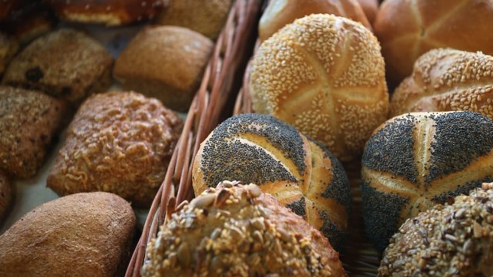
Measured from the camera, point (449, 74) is 47.3 cm away.
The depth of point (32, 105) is 53.6 cm.
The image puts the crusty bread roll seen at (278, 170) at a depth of 42.8 cm.
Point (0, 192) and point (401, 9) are 30.2 cm apart.
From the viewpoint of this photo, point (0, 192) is 49.3 cm away.
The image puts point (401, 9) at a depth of 52.3 cm.
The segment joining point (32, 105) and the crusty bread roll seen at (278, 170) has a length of 20.8 cm.
